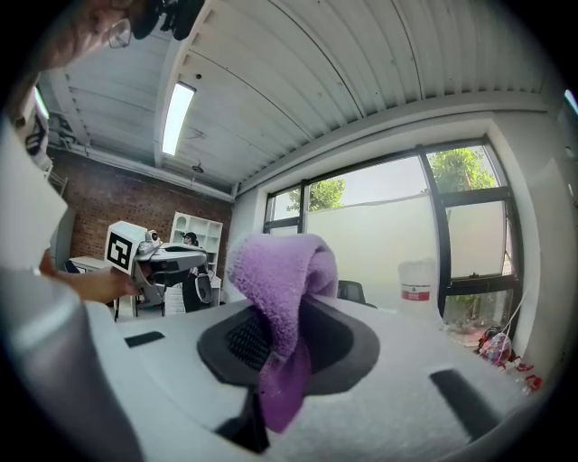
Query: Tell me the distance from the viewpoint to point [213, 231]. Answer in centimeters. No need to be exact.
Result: Roughly 285 cm.
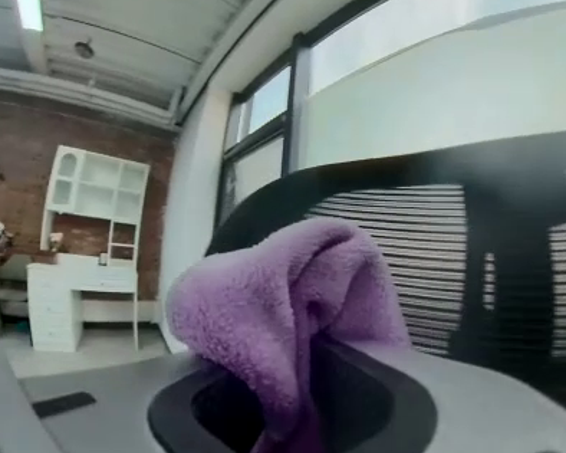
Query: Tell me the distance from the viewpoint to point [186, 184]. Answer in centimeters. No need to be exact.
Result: Roughly 185 cm.
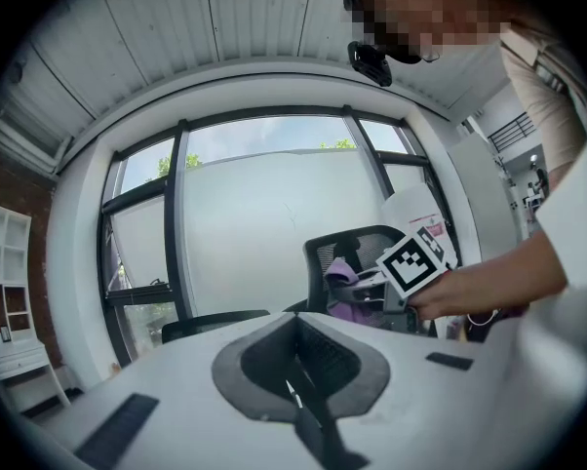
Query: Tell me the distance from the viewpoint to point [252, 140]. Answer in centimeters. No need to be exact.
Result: Roughly 117 cm.
